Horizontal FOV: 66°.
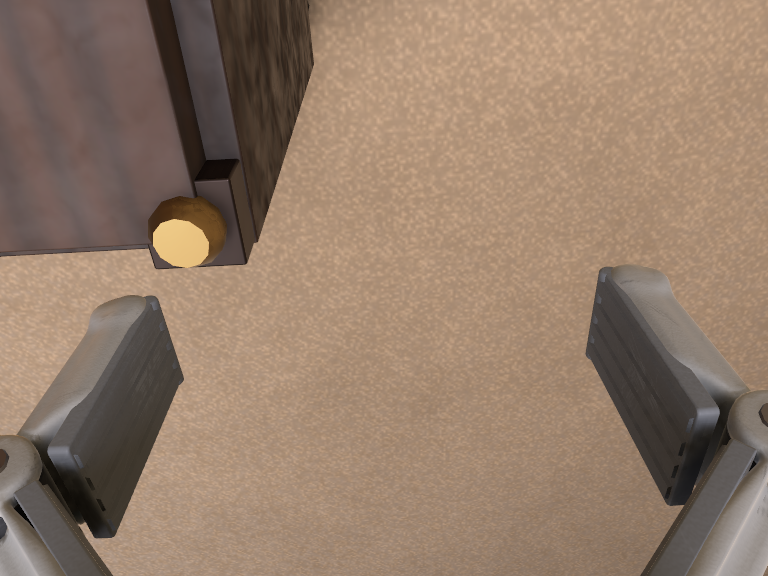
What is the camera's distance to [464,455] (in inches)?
66.94

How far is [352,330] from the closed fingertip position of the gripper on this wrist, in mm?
1309

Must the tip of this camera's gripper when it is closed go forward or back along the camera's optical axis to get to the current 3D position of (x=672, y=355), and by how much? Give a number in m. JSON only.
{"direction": "back", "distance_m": 0.033}

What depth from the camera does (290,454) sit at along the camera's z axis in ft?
5.513

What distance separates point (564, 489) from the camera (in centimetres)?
179.7

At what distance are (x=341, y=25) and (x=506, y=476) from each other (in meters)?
1.323

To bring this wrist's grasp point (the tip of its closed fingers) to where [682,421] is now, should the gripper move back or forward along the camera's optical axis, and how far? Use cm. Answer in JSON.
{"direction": "back", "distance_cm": 4.0}

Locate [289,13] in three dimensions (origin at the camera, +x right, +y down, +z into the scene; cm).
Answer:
(-10.9, -31.6, 67.9)

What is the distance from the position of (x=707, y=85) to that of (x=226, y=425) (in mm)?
1385

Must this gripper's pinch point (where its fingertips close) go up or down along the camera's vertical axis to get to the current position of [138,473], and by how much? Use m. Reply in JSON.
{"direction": "down", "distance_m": 0.028}

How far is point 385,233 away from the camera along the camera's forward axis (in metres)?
1.293

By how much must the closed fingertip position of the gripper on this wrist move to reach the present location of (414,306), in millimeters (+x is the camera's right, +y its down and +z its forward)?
(73, 36, 1268)

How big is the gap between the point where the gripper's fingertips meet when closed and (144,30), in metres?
0.275

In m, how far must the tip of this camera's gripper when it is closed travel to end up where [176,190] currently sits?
0.285

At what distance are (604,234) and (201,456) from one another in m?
1.229

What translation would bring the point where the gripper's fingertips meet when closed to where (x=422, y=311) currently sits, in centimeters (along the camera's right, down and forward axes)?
(9.3, 4.8, 127.7)

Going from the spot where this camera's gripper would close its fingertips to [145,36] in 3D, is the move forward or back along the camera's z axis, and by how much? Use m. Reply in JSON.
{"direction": "forward", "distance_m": 0.191}

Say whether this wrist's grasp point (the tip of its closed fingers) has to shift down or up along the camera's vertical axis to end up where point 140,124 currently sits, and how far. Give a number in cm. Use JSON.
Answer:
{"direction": "up", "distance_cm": 10.6}

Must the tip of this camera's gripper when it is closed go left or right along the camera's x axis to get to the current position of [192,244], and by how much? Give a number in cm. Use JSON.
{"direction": "left", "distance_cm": 12.2}

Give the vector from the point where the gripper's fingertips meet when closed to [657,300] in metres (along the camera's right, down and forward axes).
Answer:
(0.054, -0.006, -0.021)
